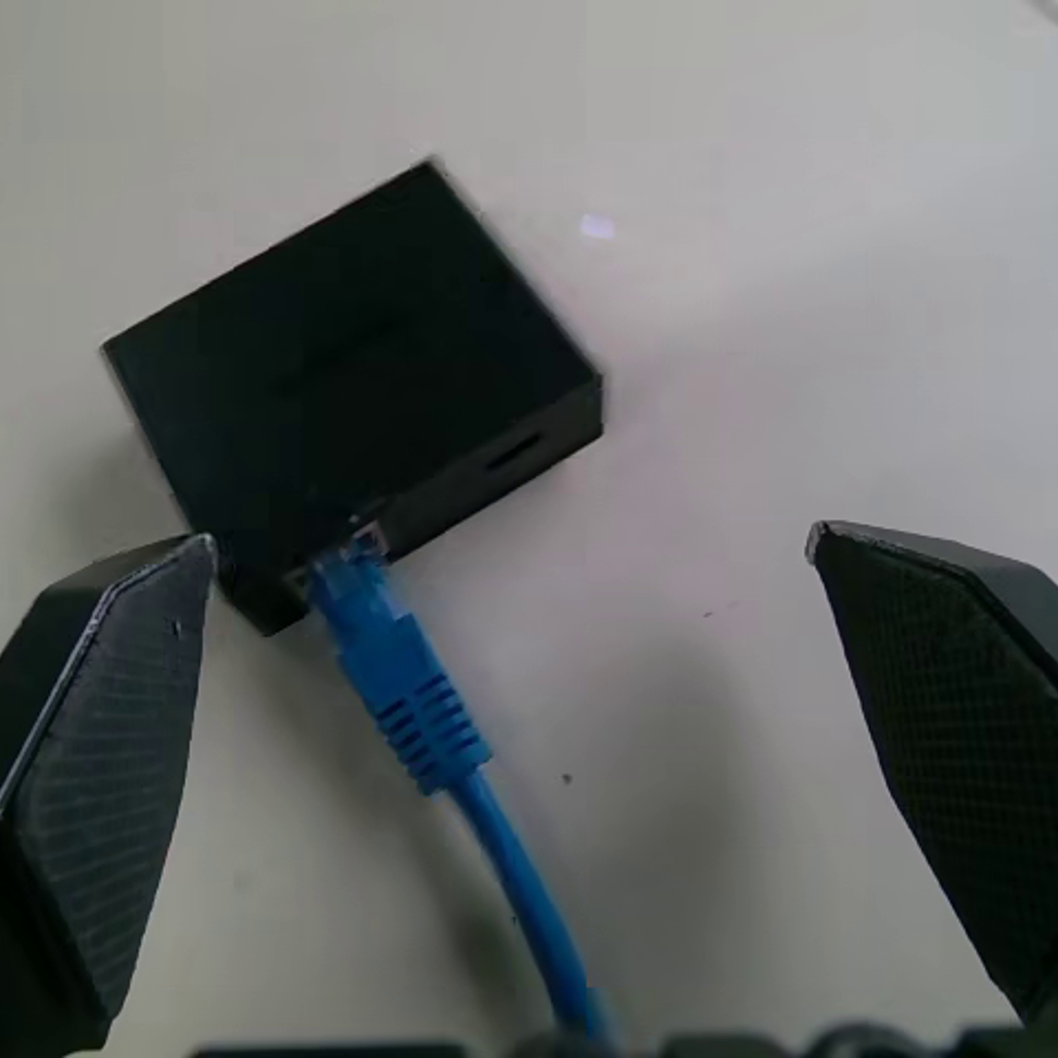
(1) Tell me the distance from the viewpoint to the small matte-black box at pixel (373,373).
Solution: ~11.9cm
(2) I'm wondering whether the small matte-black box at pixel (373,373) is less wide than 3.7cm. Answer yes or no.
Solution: No
